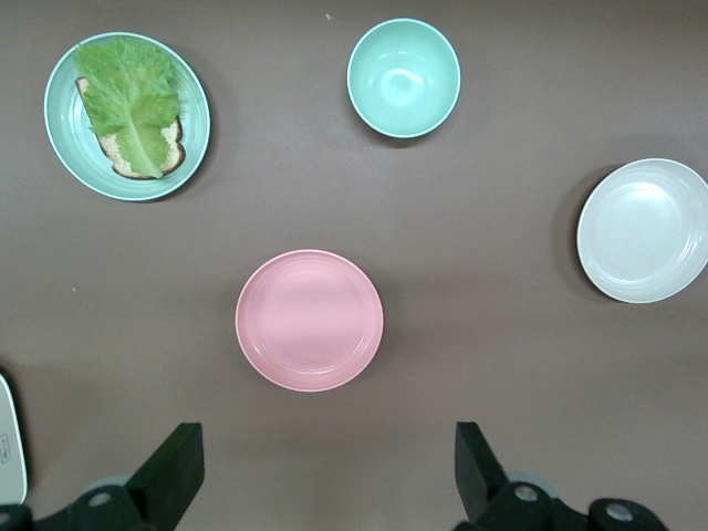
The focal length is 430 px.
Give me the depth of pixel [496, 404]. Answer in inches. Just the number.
24.8
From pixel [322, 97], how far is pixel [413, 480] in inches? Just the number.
22.2
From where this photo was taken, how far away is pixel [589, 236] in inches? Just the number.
22.7
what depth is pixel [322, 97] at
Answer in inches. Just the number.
21.7
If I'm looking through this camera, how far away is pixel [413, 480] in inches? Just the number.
25.4
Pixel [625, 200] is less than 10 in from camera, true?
No.
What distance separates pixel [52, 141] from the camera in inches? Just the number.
20.6
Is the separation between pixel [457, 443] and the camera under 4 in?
No.
